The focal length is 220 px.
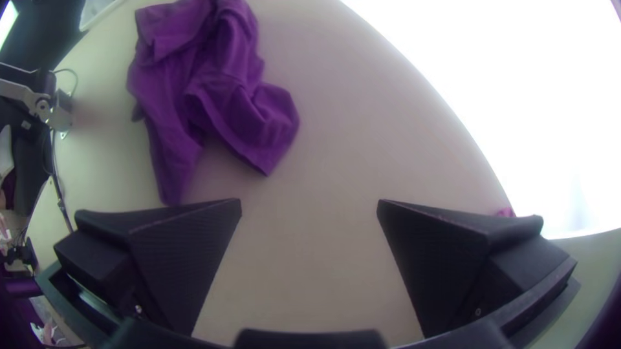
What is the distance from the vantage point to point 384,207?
99mm

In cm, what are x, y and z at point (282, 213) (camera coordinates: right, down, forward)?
(-4.0, 9.0, 29.4)

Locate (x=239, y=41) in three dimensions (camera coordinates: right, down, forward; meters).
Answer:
(-0.099, -0.147, 0.271)

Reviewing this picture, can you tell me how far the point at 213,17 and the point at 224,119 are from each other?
16.8 centimetres

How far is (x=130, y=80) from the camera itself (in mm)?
225

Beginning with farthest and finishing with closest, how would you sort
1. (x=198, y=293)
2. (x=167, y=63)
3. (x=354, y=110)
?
(x=354, y=110) → (x=167, y=63) → (x=198, y=293)

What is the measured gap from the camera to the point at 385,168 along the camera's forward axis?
1.100ft

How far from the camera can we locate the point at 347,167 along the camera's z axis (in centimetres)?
32.6

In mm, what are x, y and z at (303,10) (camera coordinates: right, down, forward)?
(-16, -290, 404)

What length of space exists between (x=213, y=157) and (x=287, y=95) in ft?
0.461

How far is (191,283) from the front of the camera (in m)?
0.060

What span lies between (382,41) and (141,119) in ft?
1.548

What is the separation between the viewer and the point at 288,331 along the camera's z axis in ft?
0.801

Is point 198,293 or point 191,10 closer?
point 198,293

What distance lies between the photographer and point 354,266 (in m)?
0.287

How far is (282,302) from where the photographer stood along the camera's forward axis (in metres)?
0.258

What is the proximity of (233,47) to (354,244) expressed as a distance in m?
0.321

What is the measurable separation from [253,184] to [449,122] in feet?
1.256

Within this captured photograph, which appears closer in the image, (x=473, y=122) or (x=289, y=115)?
(x=289, y=115)

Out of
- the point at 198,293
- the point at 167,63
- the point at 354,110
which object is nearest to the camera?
the point at 198,293

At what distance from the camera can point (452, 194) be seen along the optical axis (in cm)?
34.3

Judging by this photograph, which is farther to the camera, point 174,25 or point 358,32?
point 358,32

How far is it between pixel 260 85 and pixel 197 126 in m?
0.110
